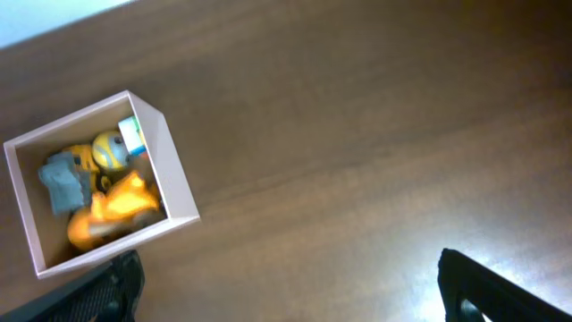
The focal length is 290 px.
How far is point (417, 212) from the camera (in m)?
0.43
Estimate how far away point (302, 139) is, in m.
0.47
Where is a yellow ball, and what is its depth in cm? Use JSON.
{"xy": [110, 153], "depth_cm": 43.0}
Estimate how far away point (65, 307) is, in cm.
6.3
